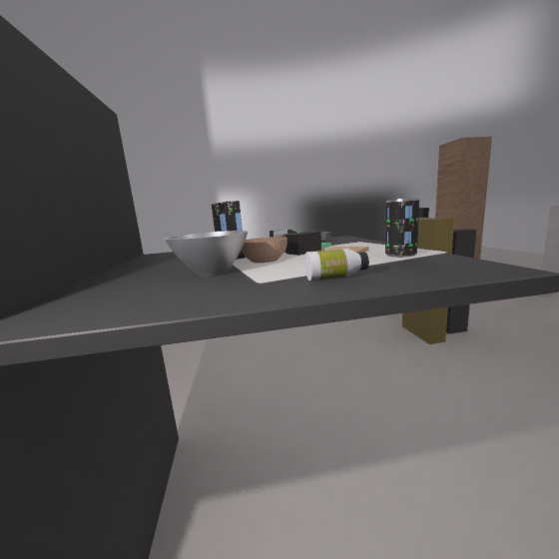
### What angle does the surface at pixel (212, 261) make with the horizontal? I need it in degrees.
55°

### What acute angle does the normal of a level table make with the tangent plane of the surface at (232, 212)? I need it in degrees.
1°

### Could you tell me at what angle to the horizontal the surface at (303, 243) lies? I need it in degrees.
90°

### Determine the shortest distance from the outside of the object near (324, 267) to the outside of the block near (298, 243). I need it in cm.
25 cm

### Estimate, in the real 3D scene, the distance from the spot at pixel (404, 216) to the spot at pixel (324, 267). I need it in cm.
26 cm

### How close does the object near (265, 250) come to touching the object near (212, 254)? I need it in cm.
2 cm

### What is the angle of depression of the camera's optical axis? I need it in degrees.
14°

